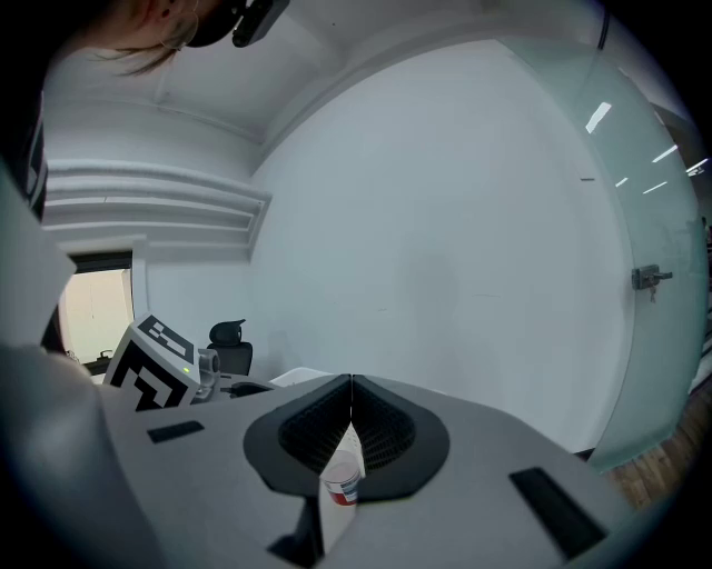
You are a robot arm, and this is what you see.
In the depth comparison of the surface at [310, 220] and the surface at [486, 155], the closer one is the surface at [486, 155].
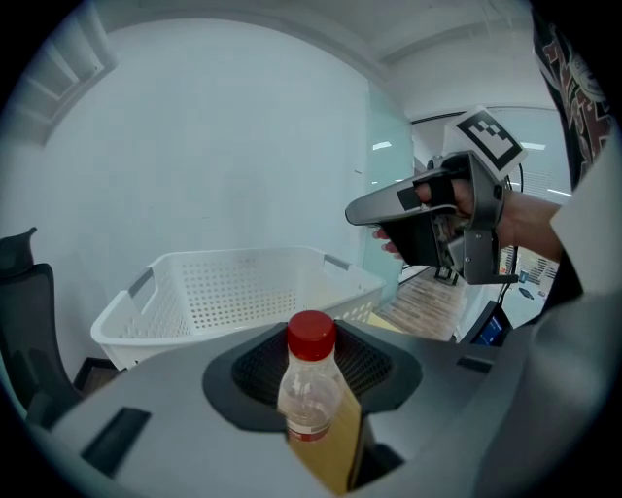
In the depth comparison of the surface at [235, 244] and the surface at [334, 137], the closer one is the surface at [235, 244].
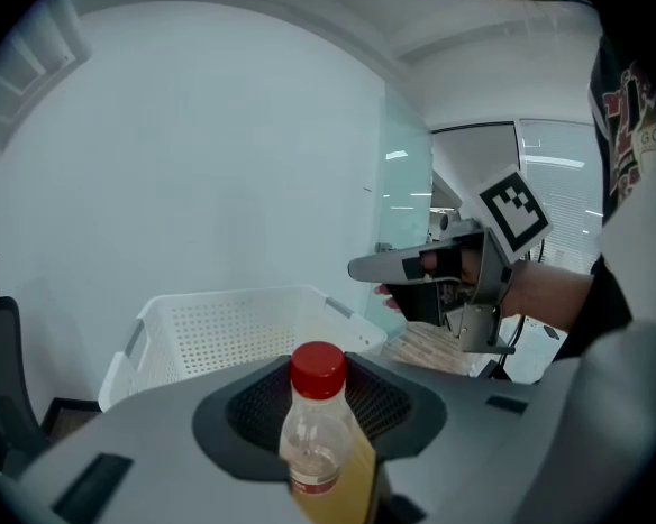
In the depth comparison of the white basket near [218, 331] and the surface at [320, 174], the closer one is the white basket near [218, 331].
